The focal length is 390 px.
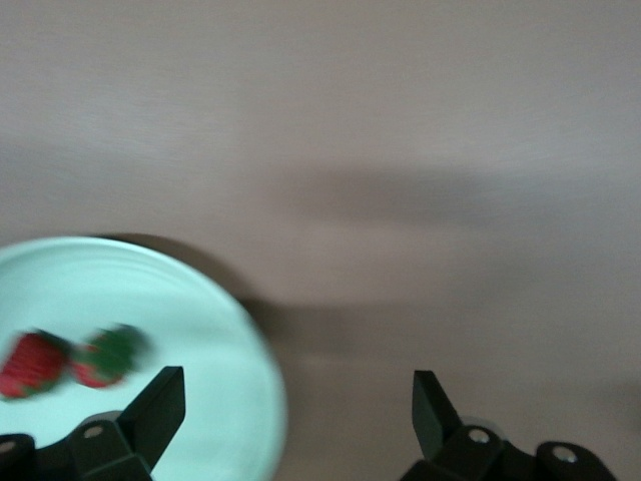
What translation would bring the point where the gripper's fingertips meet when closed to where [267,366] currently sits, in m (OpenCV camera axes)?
(-0.021, 0.006, 0.053)

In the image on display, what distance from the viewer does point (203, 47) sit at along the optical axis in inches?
7.90

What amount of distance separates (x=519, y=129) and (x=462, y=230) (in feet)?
0.215

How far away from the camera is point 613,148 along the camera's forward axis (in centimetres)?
22.7

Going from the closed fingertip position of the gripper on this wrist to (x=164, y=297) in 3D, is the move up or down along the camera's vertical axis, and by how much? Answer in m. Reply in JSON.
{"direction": "up", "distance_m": 0.033}

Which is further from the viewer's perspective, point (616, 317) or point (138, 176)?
point (616, 317)

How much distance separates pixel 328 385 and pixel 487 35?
222 mm

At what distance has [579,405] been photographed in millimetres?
261

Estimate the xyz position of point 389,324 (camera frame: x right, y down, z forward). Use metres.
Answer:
(0.040, 0.049, 0.239)

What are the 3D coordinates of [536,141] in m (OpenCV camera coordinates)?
(0.123, -0.060, 0.223)

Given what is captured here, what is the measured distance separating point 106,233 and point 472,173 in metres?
0.210

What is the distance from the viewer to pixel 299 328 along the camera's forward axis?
9.23 inches

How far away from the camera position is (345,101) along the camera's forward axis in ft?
0.693

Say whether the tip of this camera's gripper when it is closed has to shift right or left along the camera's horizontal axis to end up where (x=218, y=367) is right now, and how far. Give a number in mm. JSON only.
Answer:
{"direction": "left", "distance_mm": 52}

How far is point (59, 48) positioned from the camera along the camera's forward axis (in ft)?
0.643

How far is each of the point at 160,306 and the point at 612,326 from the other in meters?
0.283

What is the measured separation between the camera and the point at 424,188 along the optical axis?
0.734 ft

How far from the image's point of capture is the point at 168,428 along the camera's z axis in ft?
0.445

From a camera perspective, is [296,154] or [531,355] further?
[531,355]

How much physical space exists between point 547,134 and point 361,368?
177 mm

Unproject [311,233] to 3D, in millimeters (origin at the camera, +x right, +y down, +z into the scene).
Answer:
(-7, -6, 224)

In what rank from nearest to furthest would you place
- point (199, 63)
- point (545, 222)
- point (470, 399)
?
point (199, 63) → point (545, 222) → point (470, 399)

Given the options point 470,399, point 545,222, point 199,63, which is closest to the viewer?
point 199,63

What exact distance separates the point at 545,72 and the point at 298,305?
19.3 cm

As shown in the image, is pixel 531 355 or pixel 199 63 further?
pixel 531 355

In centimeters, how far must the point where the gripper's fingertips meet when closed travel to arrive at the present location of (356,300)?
8.1

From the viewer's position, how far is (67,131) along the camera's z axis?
204 mm
